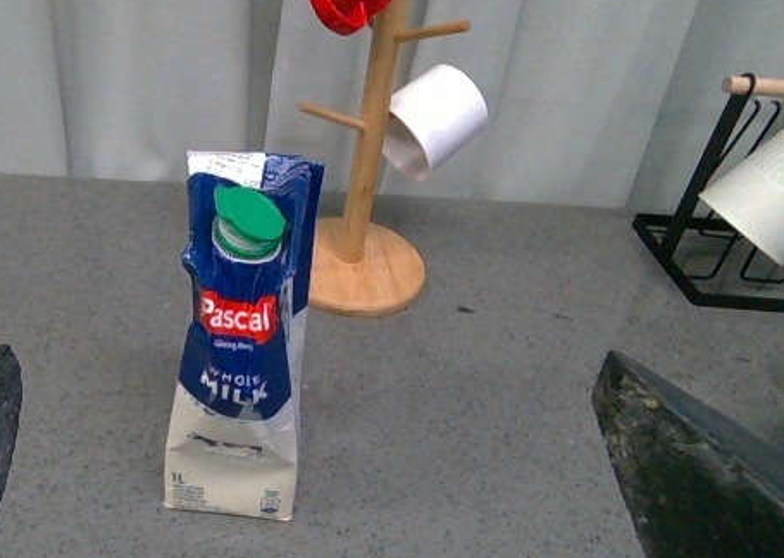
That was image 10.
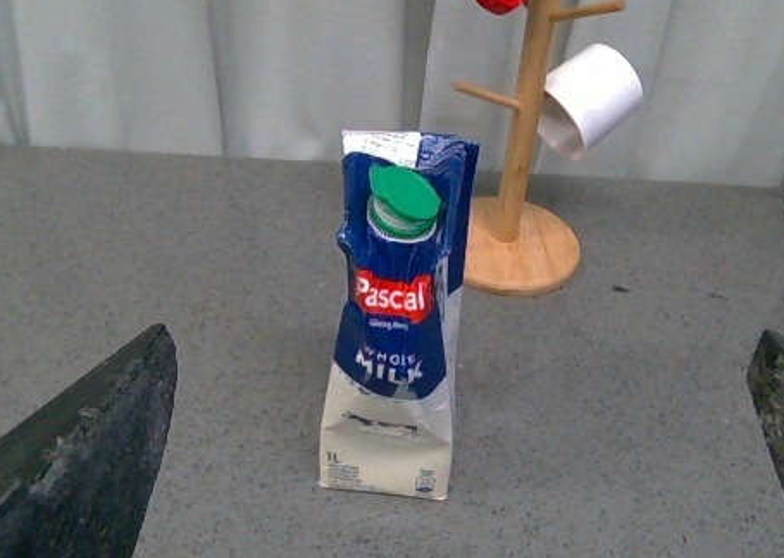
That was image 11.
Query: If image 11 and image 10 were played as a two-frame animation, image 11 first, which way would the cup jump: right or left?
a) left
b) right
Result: a)
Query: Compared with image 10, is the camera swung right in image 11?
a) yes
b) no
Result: b)
